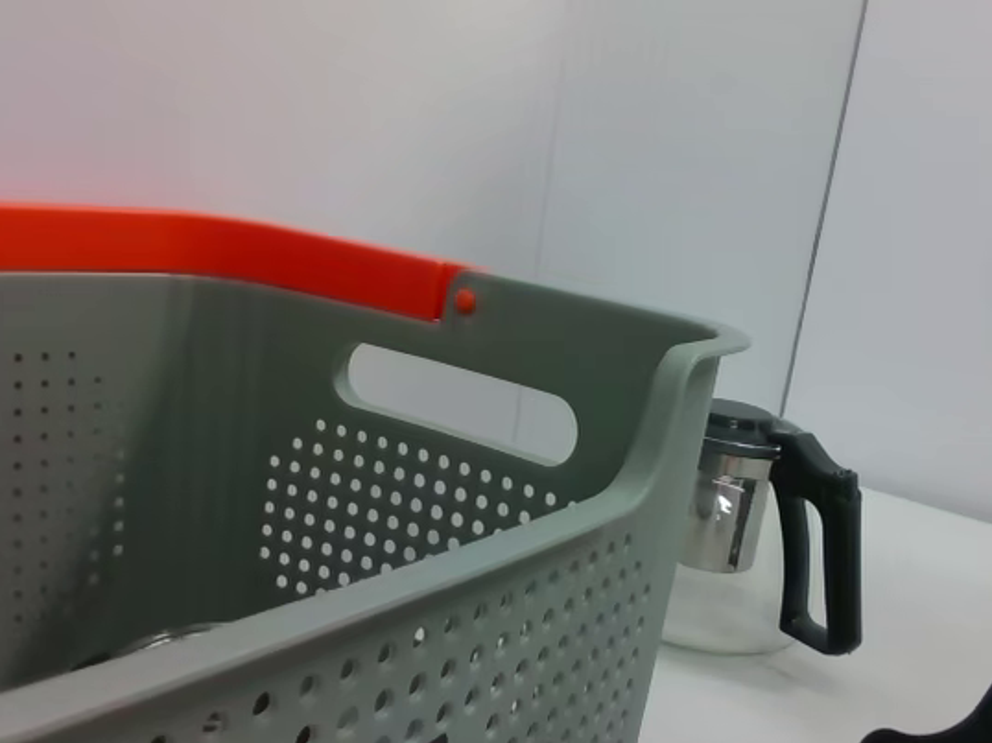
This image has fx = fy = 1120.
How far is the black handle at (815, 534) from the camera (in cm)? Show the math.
Physical size ≈ 10.6 cm
Endpoints: (815, 439), (815, 649)
Apparent size = 649 − 439 = 210 px
Distance from the camera = focal length × physical size ÷ apparent size = 1120 × 10.6 ÷ 210 = 56.5 cm
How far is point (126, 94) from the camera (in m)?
0.42
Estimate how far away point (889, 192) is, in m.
0.92
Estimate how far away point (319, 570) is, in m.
0.47
